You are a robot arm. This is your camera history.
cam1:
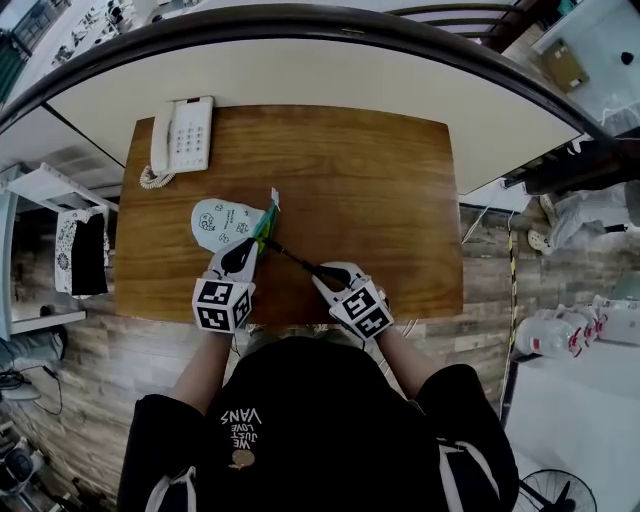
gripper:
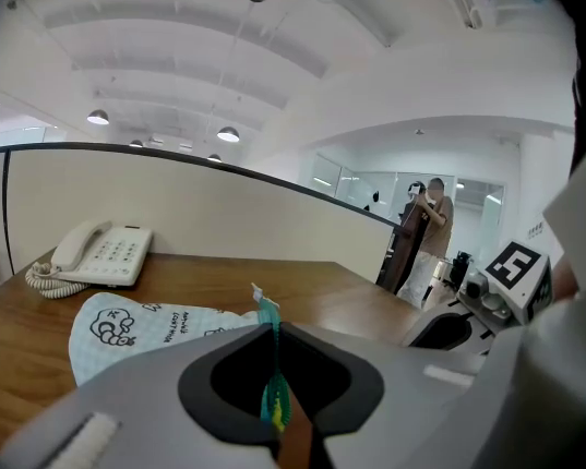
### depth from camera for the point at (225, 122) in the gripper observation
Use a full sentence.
Seen from the camera, the point at (225, 122) in the gripper observation lies at a depth of 3.981 m.

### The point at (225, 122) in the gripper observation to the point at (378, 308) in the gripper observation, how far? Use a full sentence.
The point at (378, 308) in the gripper observation lies at a distance from the point at (225, 122) in the gripper observation of about 5.371 m.

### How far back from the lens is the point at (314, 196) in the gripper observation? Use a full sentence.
The point at (314, 196) in the gripper observation appears at a camera distance of 0.608 m.

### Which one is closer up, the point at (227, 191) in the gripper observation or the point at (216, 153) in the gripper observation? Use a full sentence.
In the comparison between the point at (227, 191) in the gripper observation and the point at (216, 153) in the gripper observation, the closer to the camera is the point at (227, 191) in the gripper observation.

